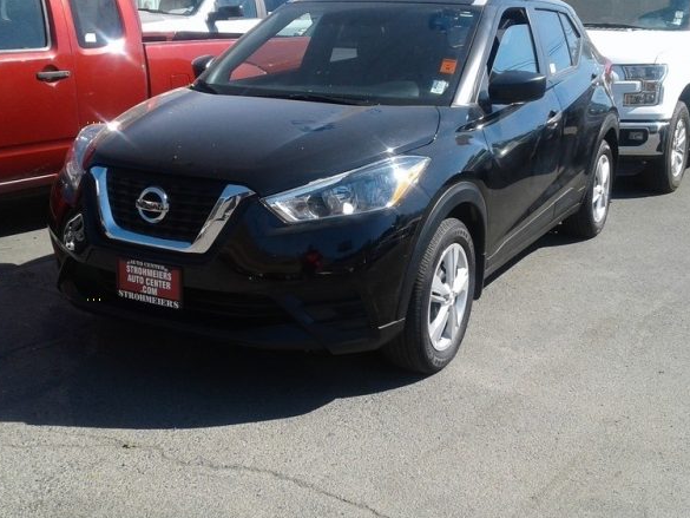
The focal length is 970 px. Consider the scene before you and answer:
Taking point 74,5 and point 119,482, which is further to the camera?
point 74,5

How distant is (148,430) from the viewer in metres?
3.99

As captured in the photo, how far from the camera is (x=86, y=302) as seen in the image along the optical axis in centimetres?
442

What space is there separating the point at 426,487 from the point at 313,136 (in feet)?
5.35

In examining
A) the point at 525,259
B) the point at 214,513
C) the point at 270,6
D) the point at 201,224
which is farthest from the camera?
the point at 270,6

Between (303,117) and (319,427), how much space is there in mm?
1470

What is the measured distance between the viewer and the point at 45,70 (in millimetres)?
6456

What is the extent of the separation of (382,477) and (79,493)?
3.66ft

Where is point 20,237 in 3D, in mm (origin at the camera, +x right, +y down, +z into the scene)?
(-2265, -148, 6750)

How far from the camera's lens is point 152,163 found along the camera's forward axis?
4.22 metres

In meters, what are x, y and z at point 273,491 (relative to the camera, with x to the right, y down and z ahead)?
(-0.26, 0.85, 3.57)

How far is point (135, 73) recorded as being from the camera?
704cm

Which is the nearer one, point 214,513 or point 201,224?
point 214,513

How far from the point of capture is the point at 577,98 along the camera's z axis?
6.26m

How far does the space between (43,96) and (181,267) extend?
2968 millimetres

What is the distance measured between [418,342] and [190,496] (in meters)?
1.33

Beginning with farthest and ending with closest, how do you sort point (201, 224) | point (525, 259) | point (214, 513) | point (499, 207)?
point (525, 259)
point (499, 207)
point (201, 224)
point (214, 513)

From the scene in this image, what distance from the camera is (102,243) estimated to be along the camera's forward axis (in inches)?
167

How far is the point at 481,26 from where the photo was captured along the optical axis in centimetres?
523

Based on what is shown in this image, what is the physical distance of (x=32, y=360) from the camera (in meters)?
4.63

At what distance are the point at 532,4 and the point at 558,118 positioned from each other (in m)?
0.75

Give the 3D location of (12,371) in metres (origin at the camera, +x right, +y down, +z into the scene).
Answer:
(-1.55, 0.52, 4.51)
